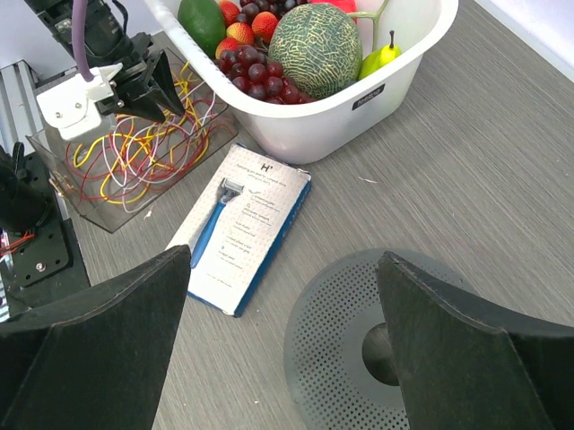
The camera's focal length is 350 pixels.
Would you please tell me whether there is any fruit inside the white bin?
Yes, there is.
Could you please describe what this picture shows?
A robot's wrist camera looks down at a grey wood-grain surface with a white bin of fruit, a clear container of colourful cords, a white and blue box with a blue-handled tool on it, and a round grey perforated disc.
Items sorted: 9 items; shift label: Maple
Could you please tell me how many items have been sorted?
So far, 9 items have been sorted.
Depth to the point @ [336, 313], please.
approximately 334 millimetres
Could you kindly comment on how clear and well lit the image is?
The image is evenly lit and reasonably sharp, so most objects are easy to make out.
